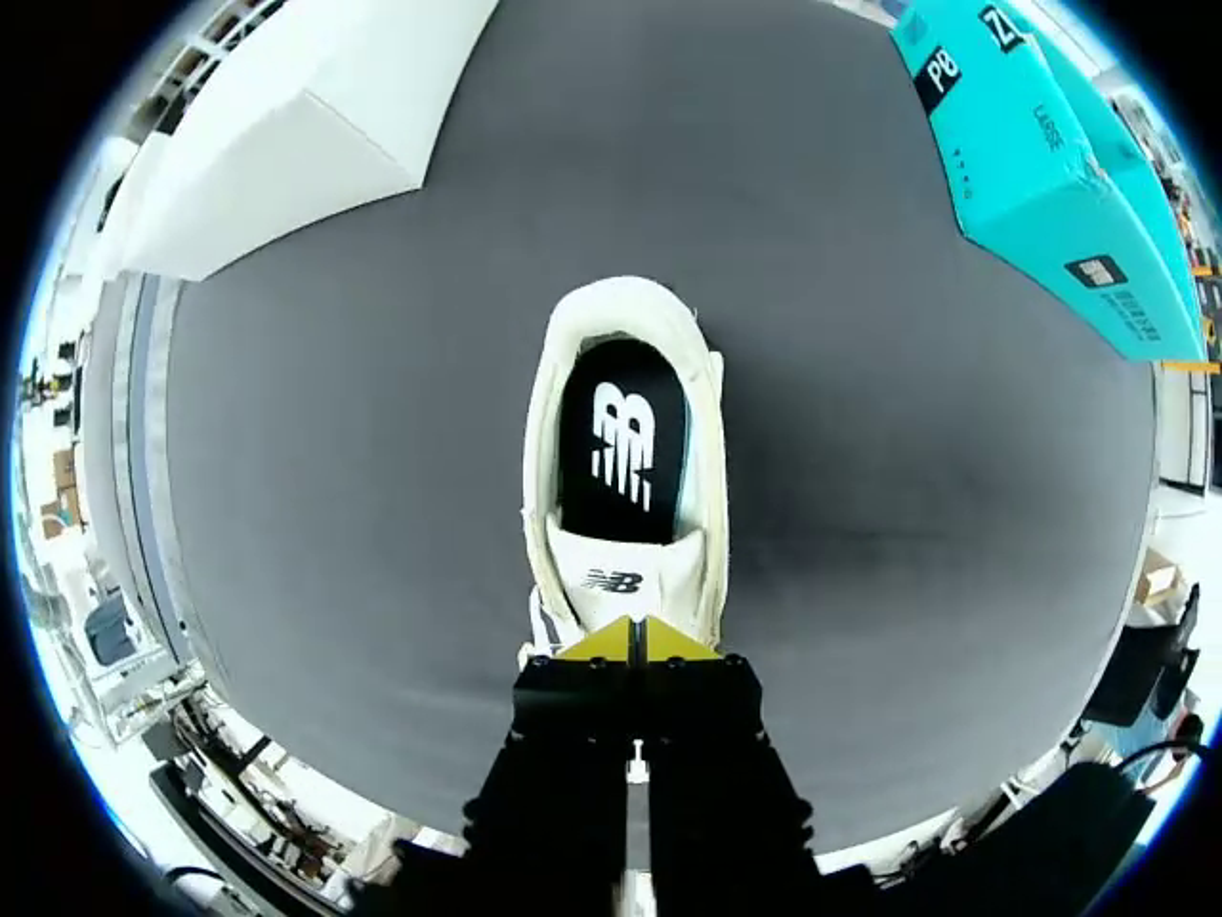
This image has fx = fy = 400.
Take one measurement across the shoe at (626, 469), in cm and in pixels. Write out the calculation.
Actual span ≈ 6.9 cm
Endpoints: (523, 467), (724, 471)
Apparent span = √((724 - 523)² + (471 - 467)²) = 201 px
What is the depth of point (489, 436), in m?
0.23
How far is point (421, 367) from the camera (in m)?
0.22
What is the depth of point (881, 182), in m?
0.19
